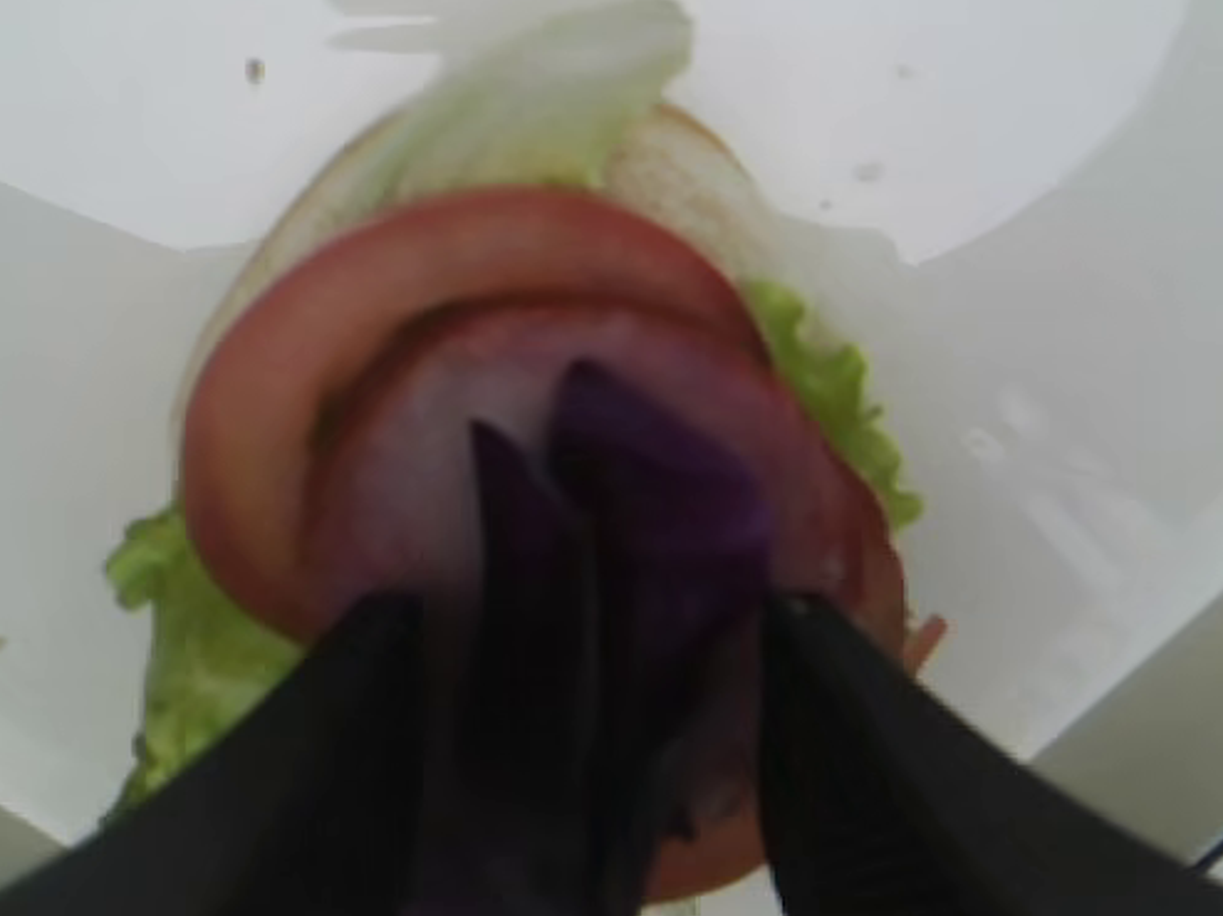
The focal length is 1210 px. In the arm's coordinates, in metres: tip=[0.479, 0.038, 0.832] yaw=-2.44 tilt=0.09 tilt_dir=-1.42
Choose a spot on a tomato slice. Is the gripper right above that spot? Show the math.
Tomato slice: at (486, 243)
Where the gripper would land: (594, 683)
Error right in the picture ≈ -0.009 m
Error up in the picture ≈ 0.043 m
Picture right, in the arm's axes = (cos(yaw), sin(yaw)) = (cos(-2.44), sin(-2.44)) = (-0.764, -0.645)
Picture up, in the arm's axes = (-sin(yaw), cos(yaw)) = (0.645, -0.764)
Move = error right · picture right + error up · picture up = -0.009 · (-0.764, -0.645) + 0.043 · (0.645, -0.764) = (0.035, -0.027) m
Target = tip + move = (0.479, 0.038) + (0.035, -0.027) = (0.514, 0.011) m
Length of the move = √(0.035² + (-0.027)²) = 0.044 m
Lined up (within 0.02 m)? 0.044 ≥ 0.02, so no
